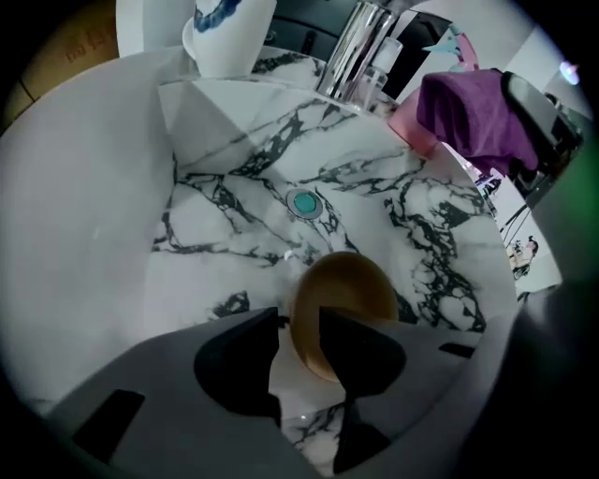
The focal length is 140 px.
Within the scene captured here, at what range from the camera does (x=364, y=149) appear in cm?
16.6

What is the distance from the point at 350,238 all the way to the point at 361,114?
0.547 feet

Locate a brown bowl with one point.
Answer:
(342,291)

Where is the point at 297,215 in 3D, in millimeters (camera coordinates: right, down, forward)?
(-1, -33, 195)

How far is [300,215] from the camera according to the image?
19.7 centimetres

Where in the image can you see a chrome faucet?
(360, 46)

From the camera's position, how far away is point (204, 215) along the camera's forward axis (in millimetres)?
153

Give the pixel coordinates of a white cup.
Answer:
(224, 33)

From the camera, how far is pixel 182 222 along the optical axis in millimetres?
141

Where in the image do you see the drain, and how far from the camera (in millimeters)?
(305,202), 210 millimeters

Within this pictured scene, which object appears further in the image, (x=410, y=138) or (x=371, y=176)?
(x=371, y=176)

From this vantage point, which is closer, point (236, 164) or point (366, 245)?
point (236, 164)

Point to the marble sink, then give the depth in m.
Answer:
(234,177), 0.190 m

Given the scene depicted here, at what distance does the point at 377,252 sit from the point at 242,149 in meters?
0.249

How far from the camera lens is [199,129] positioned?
119mm

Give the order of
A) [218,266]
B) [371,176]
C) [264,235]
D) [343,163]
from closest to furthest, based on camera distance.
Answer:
1. [218,266]
2. [264,235]
3. [343,163]
4. [371,176]

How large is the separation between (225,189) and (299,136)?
0.395 ft

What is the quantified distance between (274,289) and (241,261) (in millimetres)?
46

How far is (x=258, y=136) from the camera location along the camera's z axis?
14.3cm

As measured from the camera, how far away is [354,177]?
0.709ft

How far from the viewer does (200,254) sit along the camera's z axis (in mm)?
135

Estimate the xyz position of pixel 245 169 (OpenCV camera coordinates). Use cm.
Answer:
(-7.5, -10.1, 18.6)
